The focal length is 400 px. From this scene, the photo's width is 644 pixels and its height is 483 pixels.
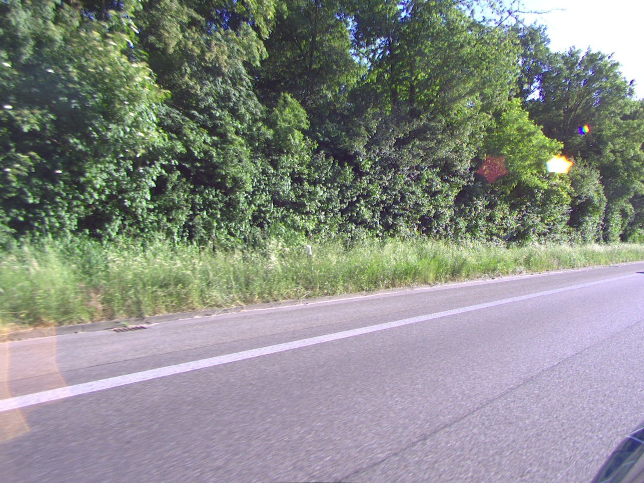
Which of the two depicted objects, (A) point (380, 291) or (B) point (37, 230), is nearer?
(B) point (37, 230)

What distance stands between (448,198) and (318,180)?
8.10 meters

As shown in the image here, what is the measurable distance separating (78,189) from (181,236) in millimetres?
3002

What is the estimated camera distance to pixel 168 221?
1169 cm

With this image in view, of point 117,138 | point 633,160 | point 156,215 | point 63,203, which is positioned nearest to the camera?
point 63,203

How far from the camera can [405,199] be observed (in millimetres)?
17925

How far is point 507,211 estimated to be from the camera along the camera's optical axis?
78.8 feet

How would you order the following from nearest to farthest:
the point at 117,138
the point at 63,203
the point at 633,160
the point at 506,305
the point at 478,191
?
the point at 506,305 < the point at 63,203 < the point at 117,138 < the point at 478,191 < the point at 633,160

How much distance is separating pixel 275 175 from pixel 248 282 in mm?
5944

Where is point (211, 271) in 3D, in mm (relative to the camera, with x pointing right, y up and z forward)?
(-2365, -611, 8495)

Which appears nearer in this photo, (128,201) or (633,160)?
(128,201)

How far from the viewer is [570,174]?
2732 centimetres

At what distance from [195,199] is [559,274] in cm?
1502

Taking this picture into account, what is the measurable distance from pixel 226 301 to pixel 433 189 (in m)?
13.7

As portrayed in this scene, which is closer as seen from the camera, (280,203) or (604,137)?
(280,203)

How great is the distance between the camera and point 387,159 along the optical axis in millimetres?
17647

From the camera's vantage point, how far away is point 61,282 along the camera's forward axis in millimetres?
6961

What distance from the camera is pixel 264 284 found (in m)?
9.27

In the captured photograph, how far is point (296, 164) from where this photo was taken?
14799 millimetres

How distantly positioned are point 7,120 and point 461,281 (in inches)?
543

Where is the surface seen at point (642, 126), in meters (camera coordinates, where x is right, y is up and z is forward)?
(29.33, 10.08, 36.70)

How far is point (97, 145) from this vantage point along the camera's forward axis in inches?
383

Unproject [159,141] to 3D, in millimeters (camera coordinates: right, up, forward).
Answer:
(-4450, 2638, 10846)
